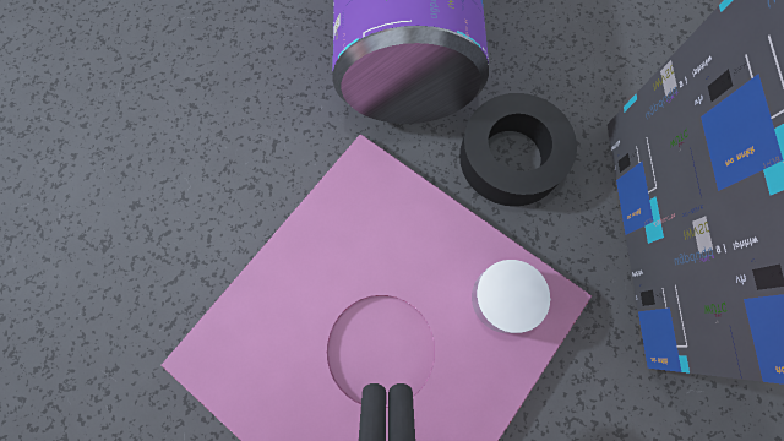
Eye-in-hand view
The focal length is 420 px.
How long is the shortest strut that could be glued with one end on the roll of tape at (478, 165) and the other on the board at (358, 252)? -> about 1.3cm
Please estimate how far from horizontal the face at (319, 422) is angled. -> about 0 deg
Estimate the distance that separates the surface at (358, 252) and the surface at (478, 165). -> about 7.4cm
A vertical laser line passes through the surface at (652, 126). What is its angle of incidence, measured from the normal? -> about 90 deg
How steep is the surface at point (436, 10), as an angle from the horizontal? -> about 17 deg
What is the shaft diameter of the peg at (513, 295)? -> about 3.2cm
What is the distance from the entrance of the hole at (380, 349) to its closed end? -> about 0.4cm
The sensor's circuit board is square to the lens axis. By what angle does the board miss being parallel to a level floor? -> about 16 deg
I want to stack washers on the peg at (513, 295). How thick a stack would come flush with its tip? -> about 1.6cm
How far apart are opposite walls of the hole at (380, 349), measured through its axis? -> about 5.1cm
